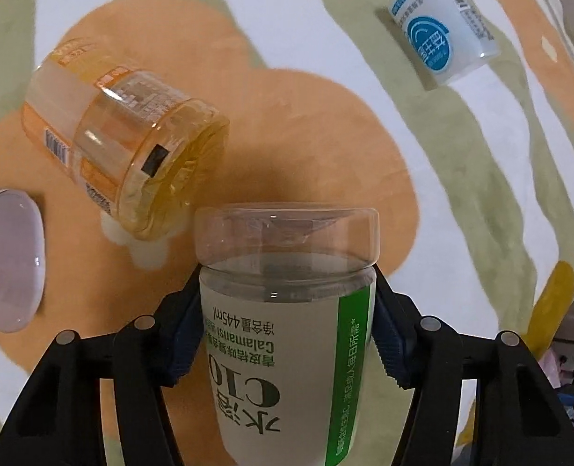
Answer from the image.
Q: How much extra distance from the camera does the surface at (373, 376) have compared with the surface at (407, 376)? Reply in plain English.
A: That's about 67 mm.
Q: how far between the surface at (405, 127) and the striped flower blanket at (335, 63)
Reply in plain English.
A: They're about 56 mm apart.
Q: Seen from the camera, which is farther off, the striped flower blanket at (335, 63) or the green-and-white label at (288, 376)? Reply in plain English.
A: My answer is the striped flower blanket.
